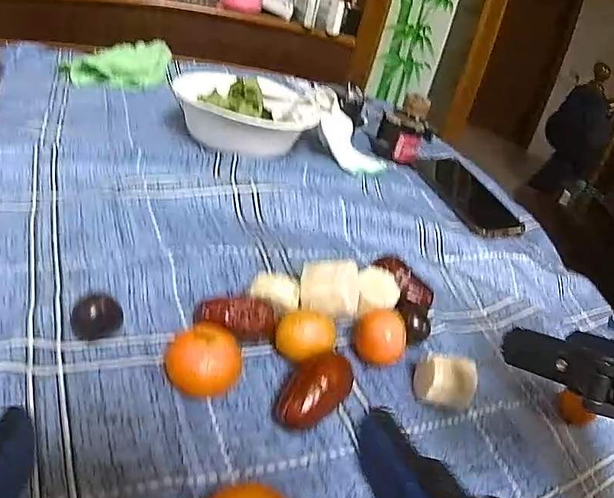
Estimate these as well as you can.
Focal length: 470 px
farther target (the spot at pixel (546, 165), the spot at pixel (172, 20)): The spot at pixel (546, 165)
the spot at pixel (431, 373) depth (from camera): 0.259 m
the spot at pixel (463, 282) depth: 0.387 m
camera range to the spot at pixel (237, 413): 0.218 m
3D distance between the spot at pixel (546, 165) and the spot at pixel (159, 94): 3.051 m
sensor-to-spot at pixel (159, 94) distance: 0.548 m
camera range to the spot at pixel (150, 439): 0.189 m
